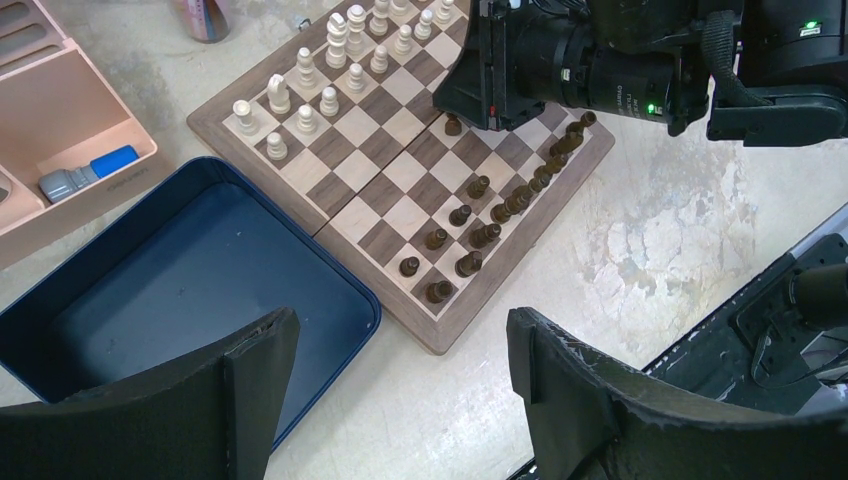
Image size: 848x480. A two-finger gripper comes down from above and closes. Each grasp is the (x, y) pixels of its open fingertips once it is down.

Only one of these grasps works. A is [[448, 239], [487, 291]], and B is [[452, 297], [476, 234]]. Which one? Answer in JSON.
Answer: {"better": "A", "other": "blocked"}

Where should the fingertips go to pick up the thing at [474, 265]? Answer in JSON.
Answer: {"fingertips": [[454, 247], [476, 285]]}

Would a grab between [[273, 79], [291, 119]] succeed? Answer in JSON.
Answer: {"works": true}

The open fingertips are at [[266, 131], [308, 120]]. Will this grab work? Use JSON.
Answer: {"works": false, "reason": "misses"}

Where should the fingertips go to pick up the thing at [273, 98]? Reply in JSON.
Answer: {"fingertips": [[264, 77], [296, 122]]}

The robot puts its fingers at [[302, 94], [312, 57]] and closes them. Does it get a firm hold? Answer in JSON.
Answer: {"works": true}

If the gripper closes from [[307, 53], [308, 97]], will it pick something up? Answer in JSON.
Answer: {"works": true}

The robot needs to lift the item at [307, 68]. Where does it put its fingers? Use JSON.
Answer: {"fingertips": [[295, 92], [319, 58]]}

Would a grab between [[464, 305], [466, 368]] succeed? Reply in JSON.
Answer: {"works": false, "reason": "misses"}

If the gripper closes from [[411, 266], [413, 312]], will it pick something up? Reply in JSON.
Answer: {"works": false, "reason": "misses"}

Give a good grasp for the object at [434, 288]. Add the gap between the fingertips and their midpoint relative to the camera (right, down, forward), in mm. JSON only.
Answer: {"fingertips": [[427, 272], [447, 312]], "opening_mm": 36, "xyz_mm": [6, 39, 354]}

